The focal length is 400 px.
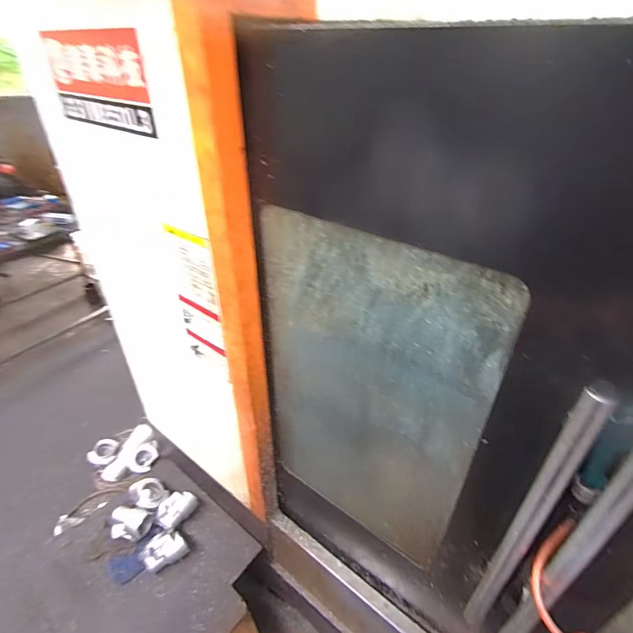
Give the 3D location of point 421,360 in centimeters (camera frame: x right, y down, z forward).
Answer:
(16.0, 6.8, 60.1)

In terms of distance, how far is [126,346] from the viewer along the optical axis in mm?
1334

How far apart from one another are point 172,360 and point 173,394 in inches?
4.83

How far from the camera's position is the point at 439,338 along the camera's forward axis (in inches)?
22.06

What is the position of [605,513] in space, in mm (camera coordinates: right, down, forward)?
(335, 228, 453)

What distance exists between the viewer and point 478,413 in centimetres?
57.3

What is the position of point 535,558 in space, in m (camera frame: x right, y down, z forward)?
(0.317, 0.351, 0.566)

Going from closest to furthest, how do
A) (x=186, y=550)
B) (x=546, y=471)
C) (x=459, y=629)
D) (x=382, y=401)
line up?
(x=546, y=471), (x=382, y=401), (x=459, y=629), (x=186, y=550)

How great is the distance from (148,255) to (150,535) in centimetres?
88.5

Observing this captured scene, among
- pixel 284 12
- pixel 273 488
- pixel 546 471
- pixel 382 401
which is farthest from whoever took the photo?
pixel 273 488

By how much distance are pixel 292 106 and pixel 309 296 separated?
0.298 m

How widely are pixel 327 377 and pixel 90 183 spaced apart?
2.714 ft

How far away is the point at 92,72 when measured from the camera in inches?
27.09

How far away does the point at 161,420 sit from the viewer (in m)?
1.402

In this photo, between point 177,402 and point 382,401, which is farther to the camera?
point 177,402

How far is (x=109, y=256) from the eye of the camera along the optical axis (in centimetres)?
118.6

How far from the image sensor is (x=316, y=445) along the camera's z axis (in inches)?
37.28

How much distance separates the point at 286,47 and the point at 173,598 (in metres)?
1.401

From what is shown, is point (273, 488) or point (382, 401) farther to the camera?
point (273, 488)

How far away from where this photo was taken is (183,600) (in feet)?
3.799

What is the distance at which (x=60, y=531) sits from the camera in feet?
4.420

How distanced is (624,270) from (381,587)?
39.62 inches

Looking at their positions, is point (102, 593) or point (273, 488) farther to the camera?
point (102, 593)
